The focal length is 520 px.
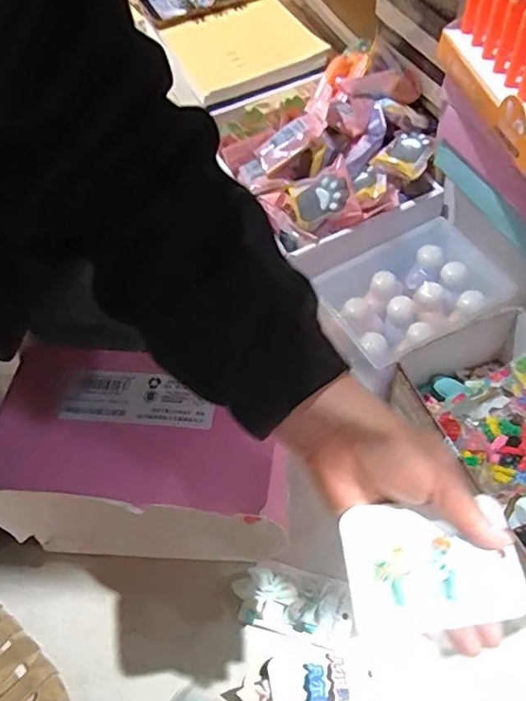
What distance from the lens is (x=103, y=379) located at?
1.428ft

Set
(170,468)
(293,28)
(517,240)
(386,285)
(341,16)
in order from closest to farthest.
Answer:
(170,468), (517,240), (386,285), (341,16), (293,28)

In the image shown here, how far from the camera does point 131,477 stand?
1.236 feet

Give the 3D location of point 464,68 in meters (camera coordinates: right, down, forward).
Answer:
(0.171, -0.226, 0.469)

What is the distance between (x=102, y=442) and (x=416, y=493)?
0.236 metres

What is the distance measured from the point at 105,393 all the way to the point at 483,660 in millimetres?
392

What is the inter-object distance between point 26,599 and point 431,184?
613 mm

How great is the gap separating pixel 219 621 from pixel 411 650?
17.8 centimetres

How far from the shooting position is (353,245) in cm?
60.6

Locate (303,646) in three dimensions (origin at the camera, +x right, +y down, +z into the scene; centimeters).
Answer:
(3.6, 26.8, 42.9)

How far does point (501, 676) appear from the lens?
392 mm

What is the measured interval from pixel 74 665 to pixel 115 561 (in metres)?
0.096

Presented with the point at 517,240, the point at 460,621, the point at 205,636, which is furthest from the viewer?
the point at 517,240

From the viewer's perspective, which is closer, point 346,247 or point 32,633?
point 32,633

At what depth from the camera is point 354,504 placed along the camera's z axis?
0.276 meters

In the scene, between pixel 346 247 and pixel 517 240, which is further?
pixel 346 247

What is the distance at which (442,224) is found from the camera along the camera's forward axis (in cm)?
60.8

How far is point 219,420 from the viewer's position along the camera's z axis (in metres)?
0.401

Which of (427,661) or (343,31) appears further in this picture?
(343,31)

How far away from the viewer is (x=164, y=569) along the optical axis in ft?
1.629

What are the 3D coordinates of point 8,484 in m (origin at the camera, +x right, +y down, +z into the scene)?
(-0.180, 0.101, 0.386)

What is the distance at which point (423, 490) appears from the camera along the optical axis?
0.856 feet

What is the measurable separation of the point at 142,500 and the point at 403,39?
0.579 meters
